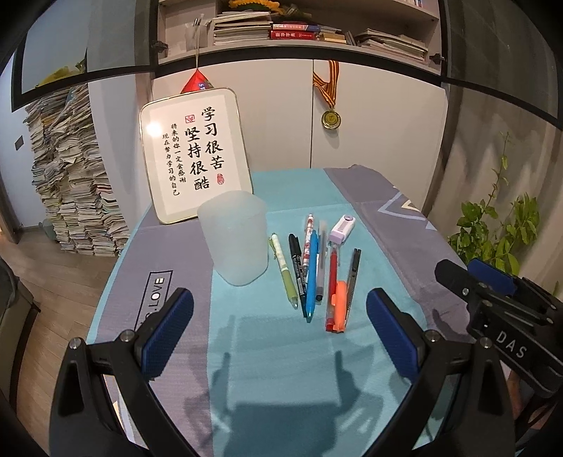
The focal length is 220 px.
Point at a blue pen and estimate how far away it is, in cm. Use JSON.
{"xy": [311, 284], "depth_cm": 24.2}
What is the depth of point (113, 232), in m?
0.881
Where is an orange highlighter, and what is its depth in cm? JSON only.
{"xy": [339, 298], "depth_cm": 23.1}
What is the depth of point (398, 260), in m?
0.289
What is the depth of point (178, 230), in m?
0.352
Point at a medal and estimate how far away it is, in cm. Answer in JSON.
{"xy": [331, 119], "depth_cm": 59.7}
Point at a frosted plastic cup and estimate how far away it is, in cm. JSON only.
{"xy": [243, 252], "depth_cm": 23.3}
